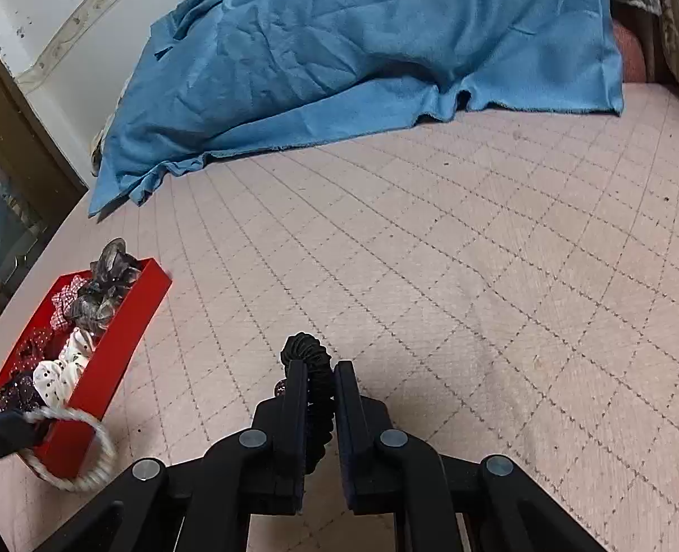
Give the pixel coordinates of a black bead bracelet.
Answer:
(302,344)

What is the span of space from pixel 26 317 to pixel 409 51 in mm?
763

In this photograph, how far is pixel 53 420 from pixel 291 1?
0.579 meters

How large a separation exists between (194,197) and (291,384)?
1.419 ft

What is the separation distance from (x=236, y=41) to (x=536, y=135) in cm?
43.2

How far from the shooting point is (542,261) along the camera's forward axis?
0.658 feet

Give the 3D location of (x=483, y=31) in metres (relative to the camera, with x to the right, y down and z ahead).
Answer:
(0.198, -0.321, 0.343)

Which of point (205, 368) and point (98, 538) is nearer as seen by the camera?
point (98, 538)

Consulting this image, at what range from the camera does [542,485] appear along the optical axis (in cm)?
11.6

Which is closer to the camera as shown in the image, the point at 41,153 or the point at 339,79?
the point at 339,79

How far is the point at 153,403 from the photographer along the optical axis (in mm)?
226

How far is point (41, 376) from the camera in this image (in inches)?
9.14

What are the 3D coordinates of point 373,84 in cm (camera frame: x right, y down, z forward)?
(5.0, -26.5, 42.5)

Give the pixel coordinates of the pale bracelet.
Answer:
(96, 476)

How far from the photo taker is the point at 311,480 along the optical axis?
15.8 cm

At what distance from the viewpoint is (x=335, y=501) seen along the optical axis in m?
0.146

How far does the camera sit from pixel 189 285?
312mm

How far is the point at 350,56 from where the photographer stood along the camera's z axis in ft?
1.302

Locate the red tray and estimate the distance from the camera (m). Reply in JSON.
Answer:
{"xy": [118, 343], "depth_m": 0.256}

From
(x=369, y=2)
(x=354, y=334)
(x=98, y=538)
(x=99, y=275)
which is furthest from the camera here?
(x=369, y=2)
